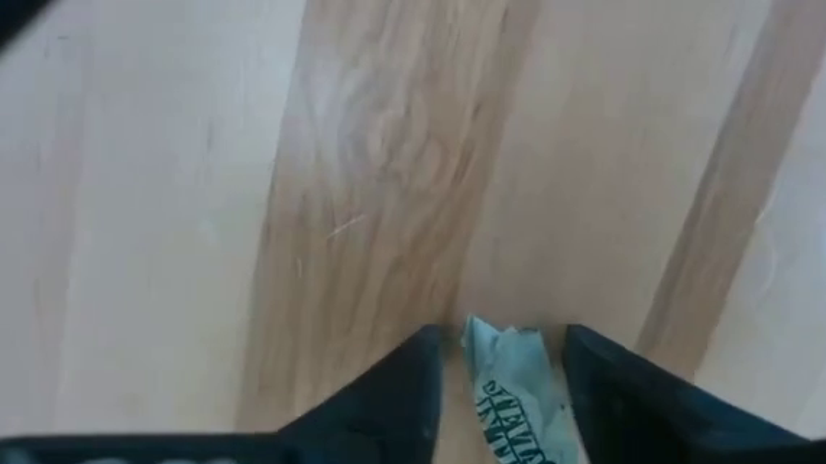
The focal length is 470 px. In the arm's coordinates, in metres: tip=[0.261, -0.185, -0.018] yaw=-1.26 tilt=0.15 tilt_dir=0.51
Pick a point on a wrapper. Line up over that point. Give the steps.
Wrapper: pixel (515, 412)
Going straight down, the gripper lands at: (509, 346)
Error right in the image ≈ 0.000 m
Error up in the image ≈ -0.009 m
Image right, in the arm's axes = (cos(yaw), sin(yaw)) = (cos(-1.26), sin(-1.26)) = (0.306, -0.952)
Image up, in the arm's axes = (-sin(yaw), cos(yaw)) = (0.952, 0.306)
Move = error right * image right + error up * image up = 0.000 * (0.306, -0.952) + (-0.009) * (0.952, 0.306) = (-0.009, -0.003) m
Target = tip + move = (0.261, -0.185) + (-0.009, -0.003) = (0.252, -0.188) m
Length of the move = sqrt((-0.009)^2 + (-0.003)^2) = 0.009 m
Already lined up (within 0.02 m)? 0.009 < 0.02, so yes
